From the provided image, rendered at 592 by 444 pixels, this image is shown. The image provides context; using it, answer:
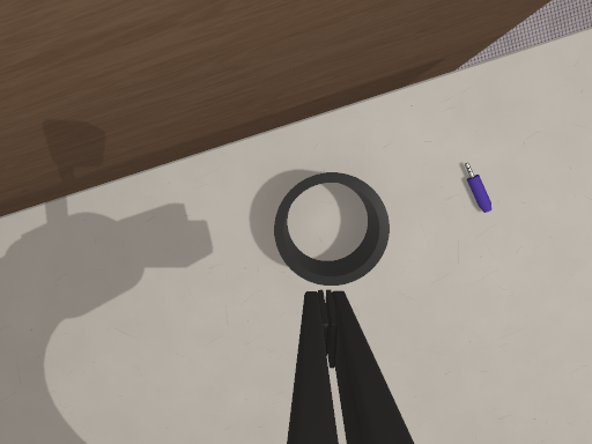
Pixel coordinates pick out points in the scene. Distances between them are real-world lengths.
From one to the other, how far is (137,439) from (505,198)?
1.469 ft

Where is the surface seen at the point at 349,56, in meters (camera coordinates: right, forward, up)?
(0.068, 0.394, 0.210)

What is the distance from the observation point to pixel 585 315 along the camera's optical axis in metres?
0.299

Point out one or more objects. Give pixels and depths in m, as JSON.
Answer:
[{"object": "plug", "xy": [479, 190], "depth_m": 0.276}]

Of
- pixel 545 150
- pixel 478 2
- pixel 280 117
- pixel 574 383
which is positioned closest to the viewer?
pixel 545 150

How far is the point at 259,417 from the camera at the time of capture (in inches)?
12.85

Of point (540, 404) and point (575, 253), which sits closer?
point (575, 253)

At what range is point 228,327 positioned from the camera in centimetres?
31.4

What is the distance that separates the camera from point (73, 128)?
1.162 ft

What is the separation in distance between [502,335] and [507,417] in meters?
0.090

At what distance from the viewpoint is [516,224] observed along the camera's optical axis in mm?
290

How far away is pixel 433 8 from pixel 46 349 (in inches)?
21.21

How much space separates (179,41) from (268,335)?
27.3 cm

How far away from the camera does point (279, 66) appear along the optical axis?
357 millimetres

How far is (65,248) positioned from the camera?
0.308m

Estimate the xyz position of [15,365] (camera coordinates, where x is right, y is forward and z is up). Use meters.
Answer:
(-0.295, 0.328, -0.151)

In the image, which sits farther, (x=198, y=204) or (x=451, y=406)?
(x=451, y=406)

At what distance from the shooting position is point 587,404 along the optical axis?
312 millimetres
